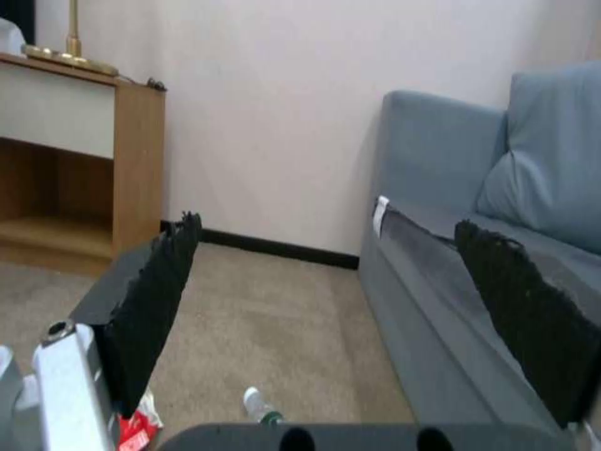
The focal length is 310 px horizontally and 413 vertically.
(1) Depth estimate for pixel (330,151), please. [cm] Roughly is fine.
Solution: 125 centimeters
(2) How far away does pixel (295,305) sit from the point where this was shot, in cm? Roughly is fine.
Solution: 100 centimeters
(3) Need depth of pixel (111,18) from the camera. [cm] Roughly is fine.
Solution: 113 centimeters
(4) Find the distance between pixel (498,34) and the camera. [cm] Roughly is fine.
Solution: 119 centimeters
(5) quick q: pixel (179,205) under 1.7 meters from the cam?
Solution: Yep
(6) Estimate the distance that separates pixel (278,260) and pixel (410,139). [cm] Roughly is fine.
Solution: 62 centimeters
